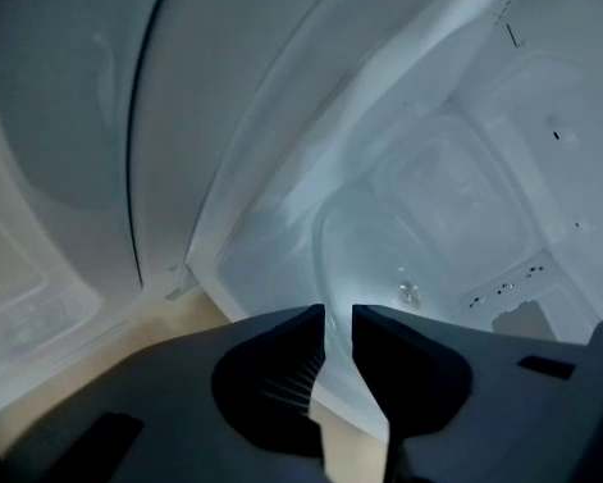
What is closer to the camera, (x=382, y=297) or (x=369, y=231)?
(x=382, y=297)

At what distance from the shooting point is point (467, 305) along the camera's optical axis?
24.3 cm

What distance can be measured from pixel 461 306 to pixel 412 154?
0.854 ft

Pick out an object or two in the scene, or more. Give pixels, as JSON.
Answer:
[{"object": "clear turntable plate", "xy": [355, 244]}]

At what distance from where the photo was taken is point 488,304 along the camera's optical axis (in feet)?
0.690

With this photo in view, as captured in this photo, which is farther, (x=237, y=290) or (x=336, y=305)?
(x=336, y=305)

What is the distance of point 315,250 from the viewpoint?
6.41 inches

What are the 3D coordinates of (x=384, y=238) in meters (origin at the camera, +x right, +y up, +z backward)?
(0.104, 0.001, -0.230)

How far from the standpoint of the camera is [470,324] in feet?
0.707

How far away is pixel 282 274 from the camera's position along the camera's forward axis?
0.439 feet

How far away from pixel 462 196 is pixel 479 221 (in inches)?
1.89

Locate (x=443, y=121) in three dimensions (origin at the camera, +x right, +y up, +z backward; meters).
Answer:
(0.181, 0.154, -0.177)

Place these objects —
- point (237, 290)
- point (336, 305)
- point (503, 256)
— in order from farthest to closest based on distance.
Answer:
point (503, 256), point (336, 305), point (237, 290)

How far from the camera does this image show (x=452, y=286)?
0.873ft

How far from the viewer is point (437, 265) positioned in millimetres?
271

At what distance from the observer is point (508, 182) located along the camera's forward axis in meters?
0.157

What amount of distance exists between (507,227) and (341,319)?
0.922ft

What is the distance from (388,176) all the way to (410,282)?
15.4 centimetres
